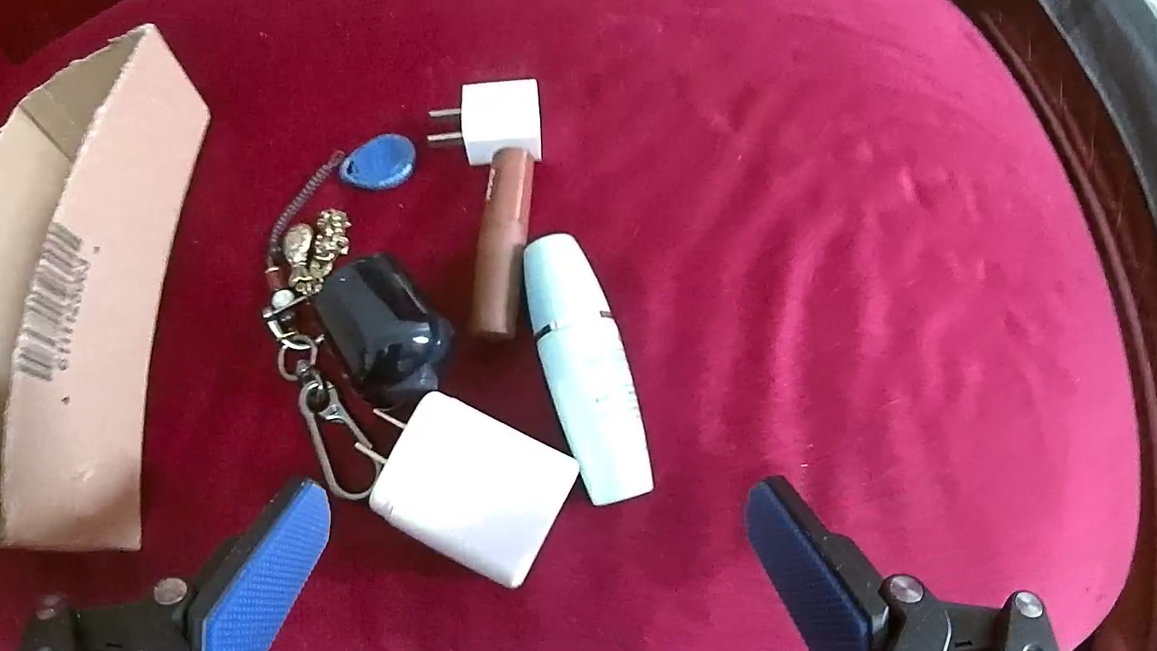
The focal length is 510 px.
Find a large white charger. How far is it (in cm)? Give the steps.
Position in the image: (476, 501)
Edge pixels: (394, 447), (550, 529)
Apparent size = sqrt((550 - 394)**2 + (529 - 447)**2) = 176 px
Physical size ~ 5.0 cm
Distance from the camera = focal length * physical size / apparent size = 510 * 5.0 / 176 = 14.5 cm
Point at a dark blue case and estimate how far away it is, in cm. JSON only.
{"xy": [386, 332], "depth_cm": 14.2}
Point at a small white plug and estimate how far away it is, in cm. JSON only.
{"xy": [505, 121], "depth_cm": 17.7}
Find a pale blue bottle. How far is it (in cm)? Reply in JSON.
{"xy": [592, 365], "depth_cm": 15.4}
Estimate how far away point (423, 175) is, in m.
0.198
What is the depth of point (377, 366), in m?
0.143
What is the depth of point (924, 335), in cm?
18.4
